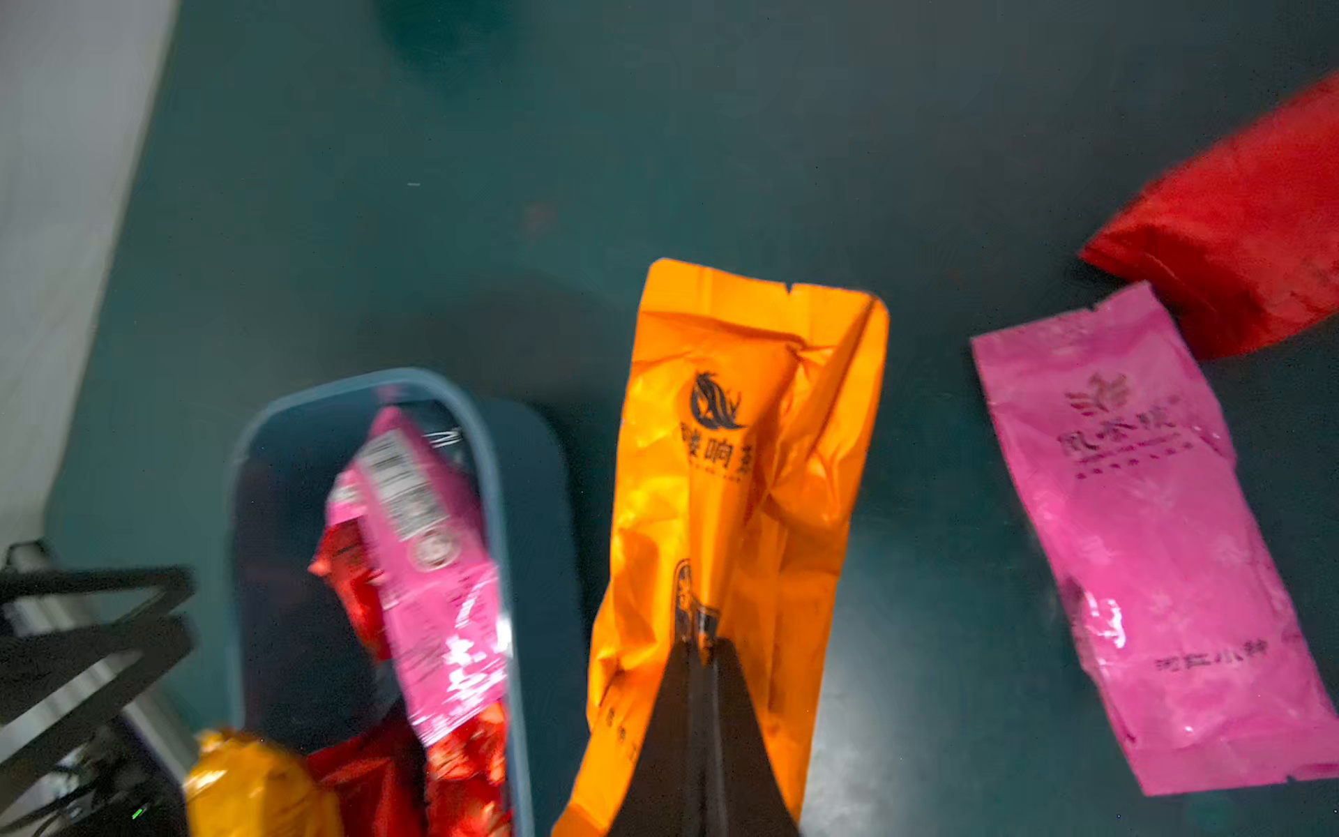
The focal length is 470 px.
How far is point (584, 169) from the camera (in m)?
0.25
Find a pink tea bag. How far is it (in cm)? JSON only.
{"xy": [411, 501], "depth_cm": 19.1}
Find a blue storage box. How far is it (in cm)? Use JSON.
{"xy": [309, 695], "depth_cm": 24.3}
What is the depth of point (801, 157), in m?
0.21
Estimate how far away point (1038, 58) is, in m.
0.18
